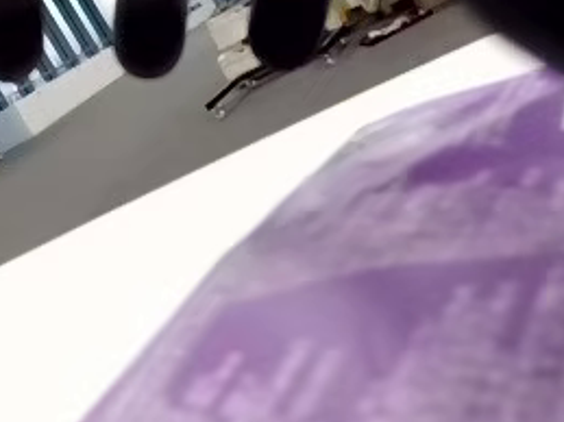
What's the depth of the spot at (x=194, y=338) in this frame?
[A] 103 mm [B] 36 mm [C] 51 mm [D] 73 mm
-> [A]
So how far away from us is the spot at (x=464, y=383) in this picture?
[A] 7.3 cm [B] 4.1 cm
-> [A]
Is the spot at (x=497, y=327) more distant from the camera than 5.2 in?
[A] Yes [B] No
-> [B]
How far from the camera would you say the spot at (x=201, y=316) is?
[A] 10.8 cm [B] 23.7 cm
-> [A]
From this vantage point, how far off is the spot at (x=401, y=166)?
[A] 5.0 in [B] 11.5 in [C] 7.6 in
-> [A]
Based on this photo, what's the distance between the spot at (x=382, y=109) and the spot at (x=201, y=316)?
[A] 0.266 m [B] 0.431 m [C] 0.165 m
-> [B]
